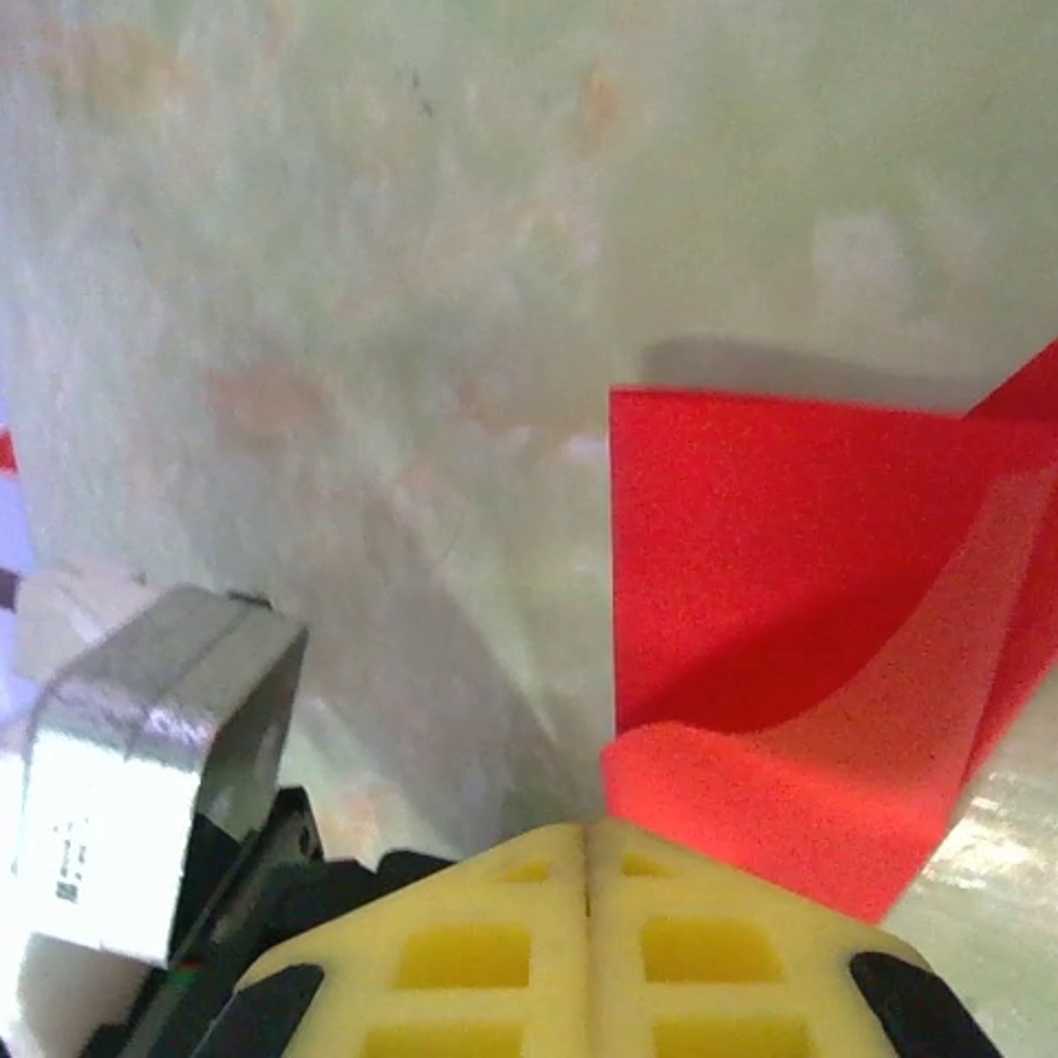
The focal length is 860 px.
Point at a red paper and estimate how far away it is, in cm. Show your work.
Pixel: (851, 585)
Opposite edges: (614, 394), (1037, 682)
Apparent size = sqrt((1037 - 614)**2 + (682 - 394)**2) = 512 px
Real size ~ 7.5 cm
Depth = focal length * real size / apparent size = 860 * 7.5 / 512 = 12.6 cm
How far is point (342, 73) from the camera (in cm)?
19.8
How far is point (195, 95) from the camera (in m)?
0.259
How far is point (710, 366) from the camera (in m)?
0.135
